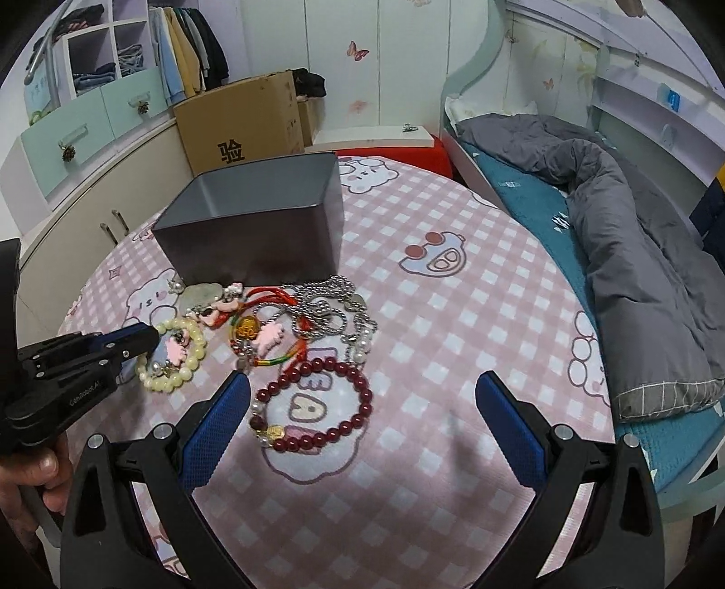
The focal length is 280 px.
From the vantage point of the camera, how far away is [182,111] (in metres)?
0.74

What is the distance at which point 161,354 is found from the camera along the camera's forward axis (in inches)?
6.77

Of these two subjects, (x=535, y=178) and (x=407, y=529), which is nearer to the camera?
(x=407, y=529)

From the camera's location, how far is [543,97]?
1169 mm

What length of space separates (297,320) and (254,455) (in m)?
0.09

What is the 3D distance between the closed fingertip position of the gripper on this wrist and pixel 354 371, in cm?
2.9

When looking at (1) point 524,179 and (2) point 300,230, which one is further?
(1) point 524,179

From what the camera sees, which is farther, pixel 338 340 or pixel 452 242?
pixel 452 242

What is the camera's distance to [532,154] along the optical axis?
0.88 meters

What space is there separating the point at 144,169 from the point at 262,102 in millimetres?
486

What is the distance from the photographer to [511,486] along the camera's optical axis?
10.7cm

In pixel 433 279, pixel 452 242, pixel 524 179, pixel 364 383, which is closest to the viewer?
pixel 364 383

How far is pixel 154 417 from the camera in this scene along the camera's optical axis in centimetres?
13.9

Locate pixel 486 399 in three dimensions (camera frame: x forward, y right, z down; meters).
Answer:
(0.097, 0.049, 0.041)

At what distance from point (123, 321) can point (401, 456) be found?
26.4cm

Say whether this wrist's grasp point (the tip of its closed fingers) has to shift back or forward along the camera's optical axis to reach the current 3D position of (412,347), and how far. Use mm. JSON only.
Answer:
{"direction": "forward", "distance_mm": 41}

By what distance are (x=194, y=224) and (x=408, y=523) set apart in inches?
8.64

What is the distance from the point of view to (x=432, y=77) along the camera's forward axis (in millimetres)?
1213

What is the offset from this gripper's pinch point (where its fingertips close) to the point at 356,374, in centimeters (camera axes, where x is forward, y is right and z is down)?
(2.7, -0.4, 0.9)

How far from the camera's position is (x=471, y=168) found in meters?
1.08

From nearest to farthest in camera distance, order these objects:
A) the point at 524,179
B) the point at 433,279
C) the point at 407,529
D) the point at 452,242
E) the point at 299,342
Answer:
the point at 407,529
the point at 299,342
the point at 433,279
the point at 452,242
the point at 524,179

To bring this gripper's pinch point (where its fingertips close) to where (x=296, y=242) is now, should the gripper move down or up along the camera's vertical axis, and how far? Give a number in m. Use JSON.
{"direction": "up", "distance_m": 0.071}

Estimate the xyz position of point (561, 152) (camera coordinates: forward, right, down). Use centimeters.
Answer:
(76.9, 77.0, -55.3)

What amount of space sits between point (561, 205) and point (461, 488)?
3.443 feet

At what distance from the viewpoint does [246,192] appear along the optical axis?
0.797 ft

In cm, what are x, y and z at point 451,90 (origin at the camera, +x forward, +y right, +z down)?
(125.2, 52.2, -119.3)

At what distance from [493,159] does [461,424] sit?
121.0 cm
